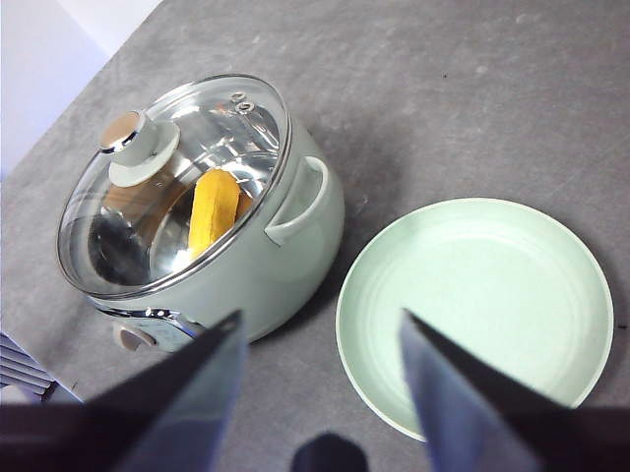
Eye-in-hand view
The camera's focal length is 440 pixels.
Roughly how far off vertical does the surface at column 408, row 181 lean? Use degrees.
90°.
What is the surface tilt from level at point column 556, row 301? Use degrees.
7°.
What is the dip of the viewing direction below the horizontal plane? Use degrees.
48°.
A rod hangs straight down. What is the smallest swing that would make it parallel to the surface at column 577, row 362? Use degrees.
48°.
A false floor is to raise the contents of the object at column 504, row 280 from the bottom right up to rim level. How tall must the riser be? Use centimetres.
2.1cm.
